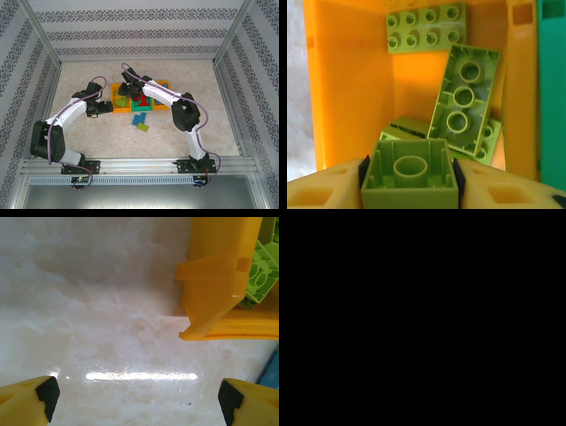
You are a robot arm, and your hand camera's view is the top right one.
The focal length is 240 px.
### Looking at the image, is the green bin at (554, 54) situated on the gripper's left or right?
Right

